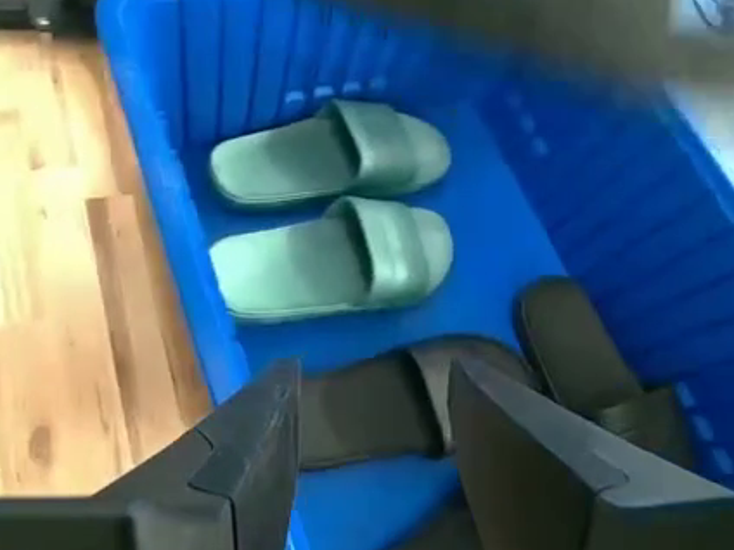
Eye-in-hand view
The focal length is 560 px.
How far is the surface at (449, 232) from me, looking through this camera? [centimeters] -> 59 cm
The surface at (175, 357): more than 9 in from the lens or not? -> yes
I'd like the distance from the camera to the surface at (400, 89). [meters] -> 0.62 m
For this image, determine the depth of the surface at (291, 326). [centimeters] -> 52 cm
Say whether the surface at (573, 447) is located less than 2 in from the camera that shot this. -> no
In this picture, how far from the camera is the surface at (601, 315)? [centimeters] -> 60 cm
